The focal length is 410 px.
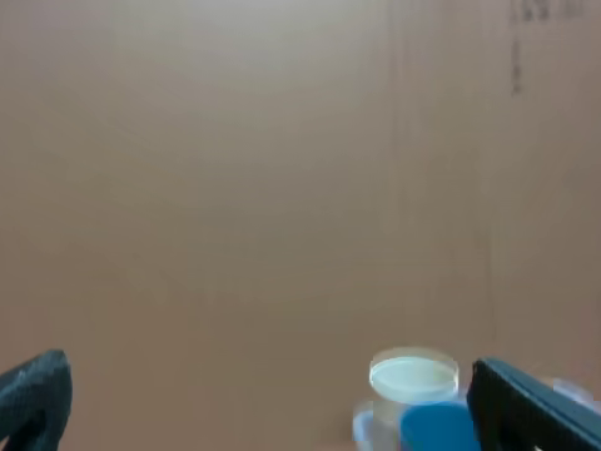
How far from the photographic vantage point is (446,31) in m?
0.501

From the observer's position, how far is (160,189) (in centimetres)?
49.7

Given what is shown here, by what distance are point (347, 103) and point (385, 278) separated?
0.752 feet

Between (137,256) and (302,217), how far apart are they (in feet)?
0.711

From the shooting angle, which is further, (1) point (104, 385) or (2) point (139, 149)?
(1) point (104, 385)

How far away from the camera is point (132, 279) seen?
20.13 inches

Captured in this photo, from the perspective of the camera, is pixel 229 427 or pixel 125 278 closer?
pixel 125 278

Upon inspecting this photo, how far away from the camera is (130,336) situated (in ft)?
1.714

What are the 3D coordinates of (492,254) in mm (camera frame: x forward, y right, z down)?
(551, 252, 39)

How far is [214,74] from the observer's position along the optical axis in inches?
19.02

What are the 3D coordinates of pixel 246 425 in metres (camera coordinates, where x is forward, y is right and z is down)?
(0.556, -0.076, 0.277)

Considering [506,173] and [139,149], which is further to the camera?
[506,173]

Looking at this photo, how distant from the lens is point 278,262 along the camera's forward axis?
52.6 cm

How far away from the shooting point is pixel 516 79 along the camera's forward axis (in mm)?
518

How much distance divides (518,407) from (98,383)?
1.892 ft

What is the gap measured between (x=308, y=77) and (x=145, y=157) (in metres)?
0.222

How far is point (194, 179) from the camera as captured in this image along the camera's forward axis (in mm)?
499

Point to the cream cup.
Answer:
[412,375]
